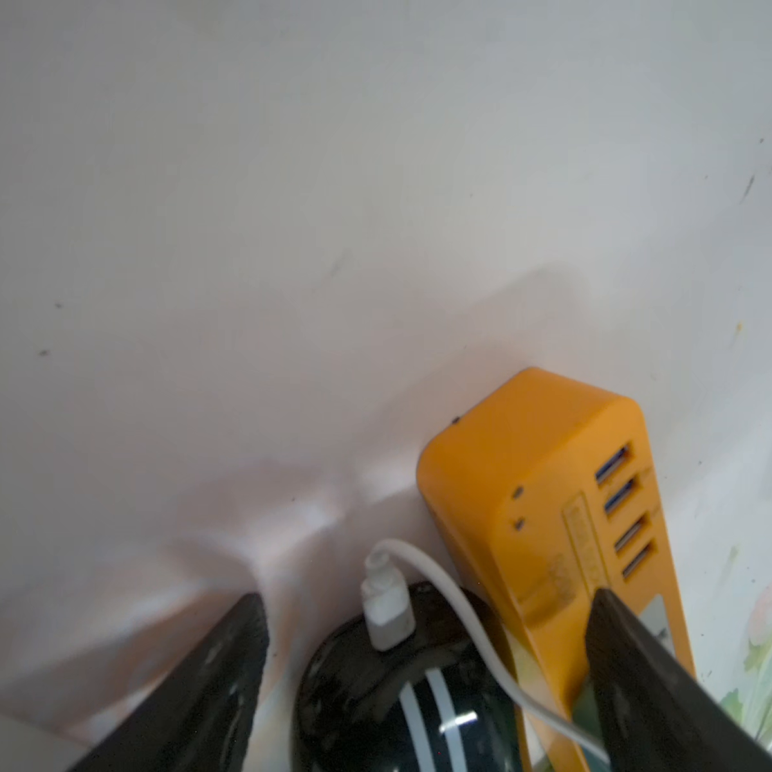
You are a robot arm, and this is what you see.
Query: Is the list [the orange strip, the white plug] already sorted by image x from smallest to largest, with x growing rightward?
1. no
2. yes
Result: 1. no
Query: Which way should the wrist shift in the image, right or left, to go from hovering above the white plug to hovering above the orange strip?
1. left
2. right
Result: 2. right
